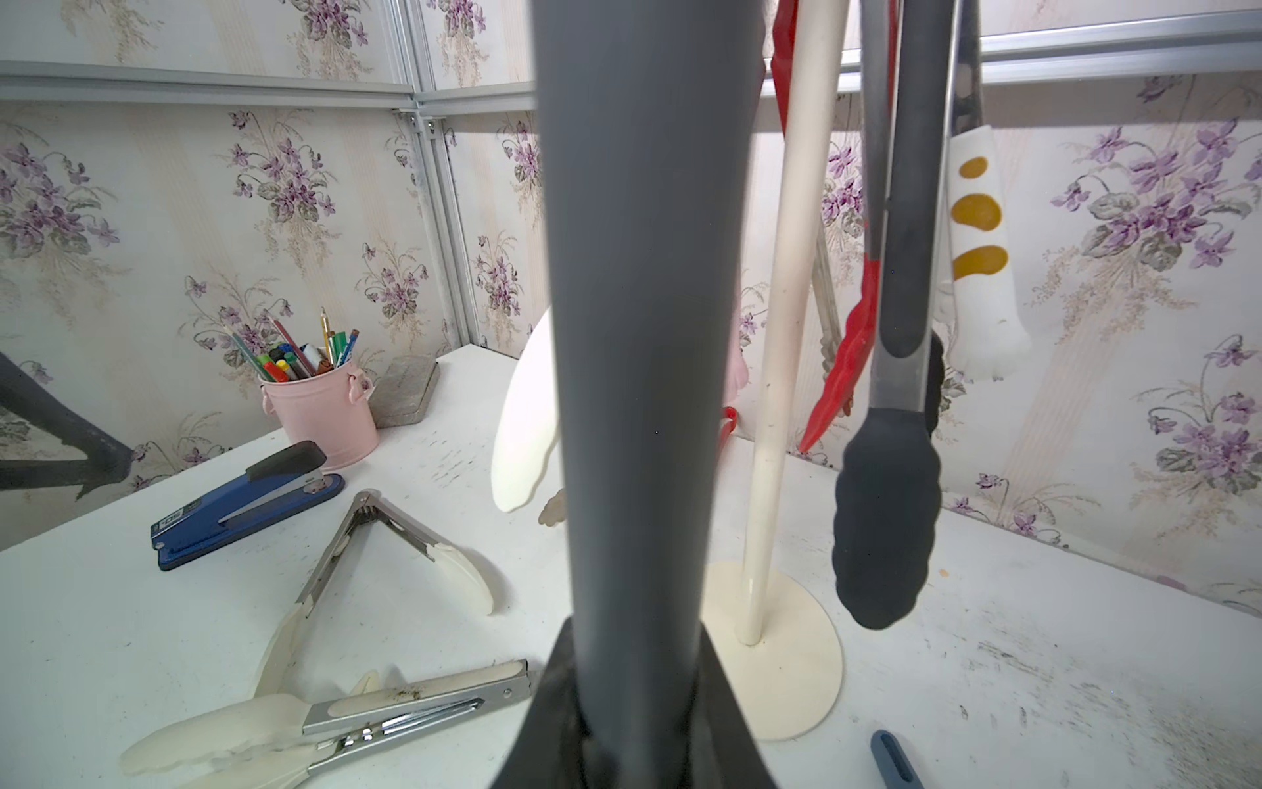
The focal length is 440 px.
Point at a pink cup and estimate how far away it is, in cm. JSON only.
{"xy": [321, 406], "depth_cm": 50.7}
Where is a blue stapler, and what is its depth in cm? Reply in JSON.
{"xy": [282, 486], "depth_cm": 46.7}
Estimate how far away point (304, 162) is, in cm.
61.6
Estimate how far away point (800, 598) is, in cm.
38.0
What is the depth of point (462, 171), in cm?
74.0
